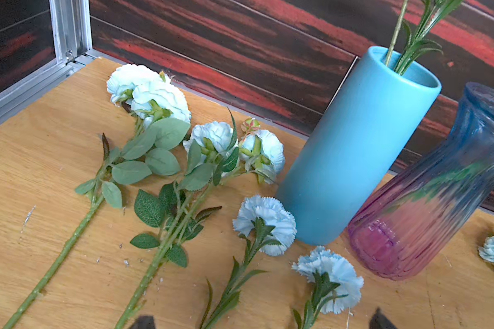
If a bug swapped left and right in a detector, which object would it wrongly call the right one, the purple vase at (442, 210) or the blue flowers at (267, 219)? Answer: the blue flowers
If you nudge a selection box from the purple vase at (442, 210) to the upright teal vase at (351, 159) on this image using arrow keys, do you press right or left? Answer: left
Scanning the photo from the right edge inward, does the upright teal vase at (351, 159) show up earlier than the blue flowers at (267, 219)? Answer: yes
